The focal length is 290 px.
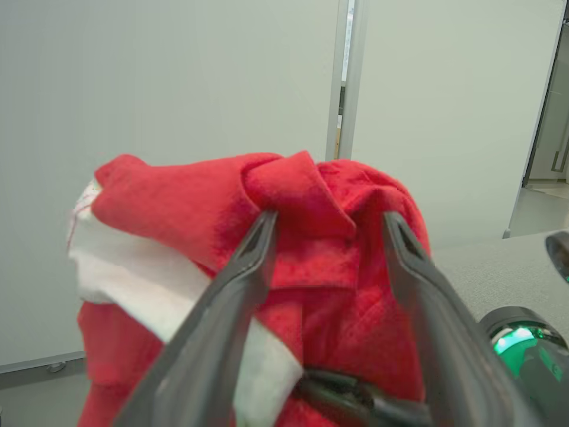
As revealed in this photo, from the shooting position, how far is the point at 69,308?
27.34 inches

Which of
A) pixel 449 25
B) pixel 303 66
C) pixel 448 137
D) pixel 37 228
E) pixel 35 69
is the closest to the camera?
pixel 35 69

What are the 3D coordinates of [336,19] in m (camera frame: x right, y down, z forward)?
(0.132, -0.497, 0.708)

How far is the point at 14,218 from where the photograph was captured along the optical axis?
23.92 inches

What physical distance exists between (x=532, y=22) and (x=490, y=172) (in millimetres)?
604

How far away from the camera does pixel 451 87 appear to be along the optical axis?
2.977ft

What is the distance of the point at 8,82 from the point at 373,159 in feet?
2.736

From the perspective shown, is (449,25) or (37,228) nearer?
(37,228)

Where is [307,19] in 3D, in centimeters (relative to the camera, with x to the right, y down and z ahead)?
(5.7, -47.5, 68.4)

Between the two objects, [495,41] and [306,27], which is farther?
[495,41]

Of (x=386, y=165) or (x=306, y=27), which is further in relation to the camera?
(x=386, y=165)

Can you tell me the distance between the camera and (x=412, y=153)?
92.7 cm

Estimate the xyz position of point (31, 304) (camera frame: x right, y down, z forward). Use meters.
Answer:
(-0.535, 0.193, 0.665)

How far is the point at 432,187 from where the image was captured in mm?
1011

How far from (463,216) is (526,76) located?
633 mm

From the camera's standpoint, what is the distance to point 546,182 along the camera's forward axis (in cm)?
355.0

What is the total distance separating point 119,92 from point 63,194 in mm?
234

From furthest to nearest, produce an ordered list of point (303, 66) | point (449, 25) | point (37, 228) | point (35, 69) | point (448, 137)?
point (448, 137) > point (449, 25) > point (303, 66) > point (37, 228) > point (35, 69)

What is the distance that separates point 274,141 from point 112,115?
348mm

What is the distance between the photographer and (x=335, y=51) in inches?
28.94

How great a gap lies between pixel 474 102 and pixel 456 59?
0.184 metres

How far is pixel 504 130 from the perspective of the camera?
3.541 ft

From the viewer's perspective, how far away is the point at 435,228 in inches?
42.18
